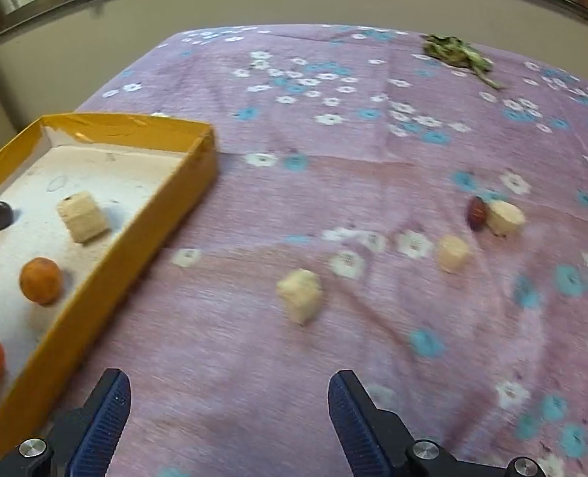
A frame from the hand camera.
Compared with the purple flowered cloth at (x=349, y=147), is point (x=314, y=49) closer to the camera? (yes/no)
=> No
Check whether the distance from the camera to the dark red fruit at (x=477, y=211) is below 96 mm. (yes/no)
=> No
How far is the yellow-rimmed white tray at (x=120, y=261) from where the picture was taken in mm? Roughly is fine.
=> 198
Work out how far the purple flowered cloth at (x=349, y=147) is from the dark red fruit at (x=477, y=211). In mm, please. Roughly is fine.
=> 124
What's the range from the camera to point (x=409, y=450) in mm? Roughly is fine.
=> 73
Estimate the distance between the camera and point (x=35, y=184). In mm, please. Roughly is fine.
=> 302
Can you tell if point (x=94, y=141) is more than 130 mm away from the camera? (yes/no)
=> Yes
